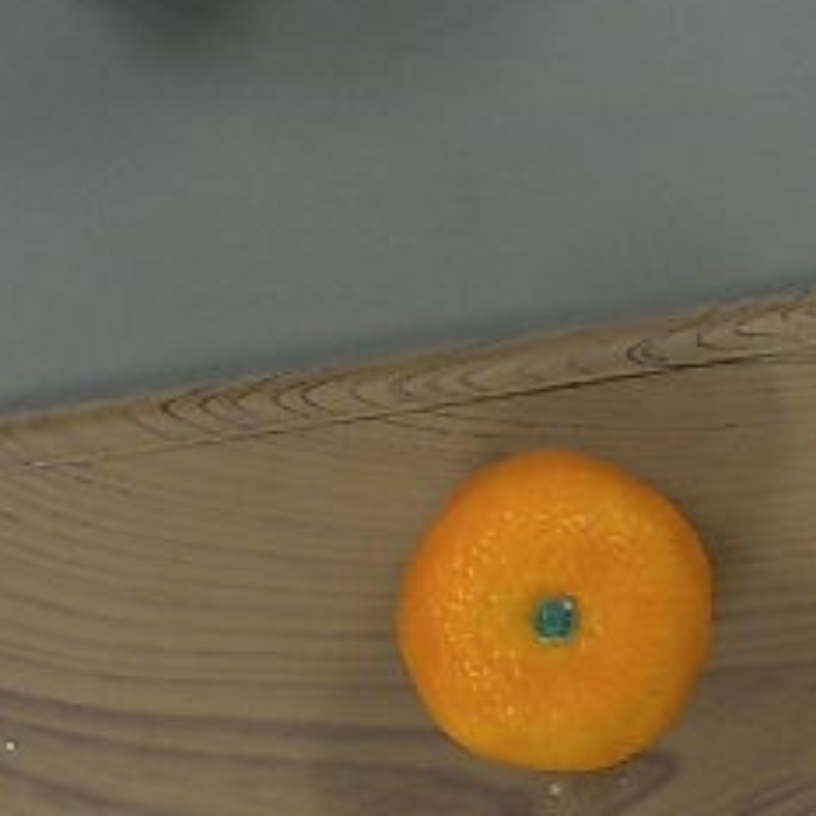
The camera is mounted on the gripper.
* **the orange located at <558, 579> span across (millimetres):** 67
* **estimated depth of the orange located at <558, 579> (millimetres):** 347
